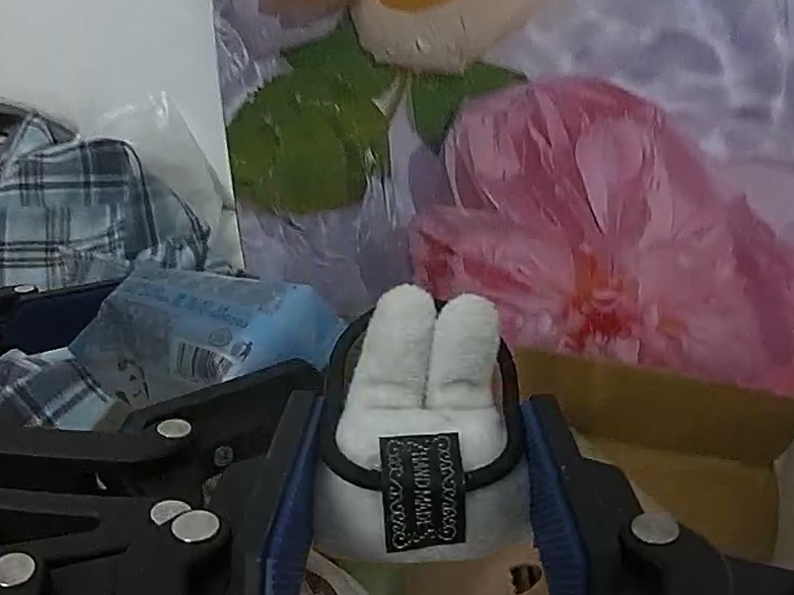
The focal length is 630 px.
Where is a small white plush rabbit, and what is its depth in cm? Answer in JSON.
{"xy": [419, 445], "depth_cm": 10.1}
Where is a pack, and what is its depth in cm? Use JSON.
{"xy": [206, 331], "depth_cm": 15.3}
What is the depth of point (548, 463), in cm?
9.4
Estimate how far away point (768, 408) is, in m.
0.168
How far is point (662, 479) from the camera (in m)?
0.188
